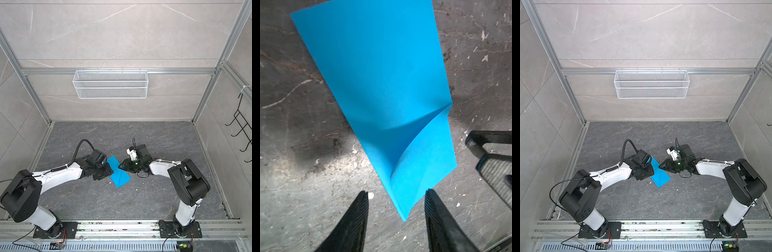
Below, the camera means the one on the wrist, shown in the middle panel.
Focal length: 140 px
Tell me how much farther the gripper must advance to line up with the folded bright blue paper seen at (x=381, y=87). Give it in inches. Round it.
2 inches

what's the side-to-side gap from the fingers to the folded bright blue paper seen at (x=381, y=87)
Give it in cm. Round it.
Left: 1 centimetre

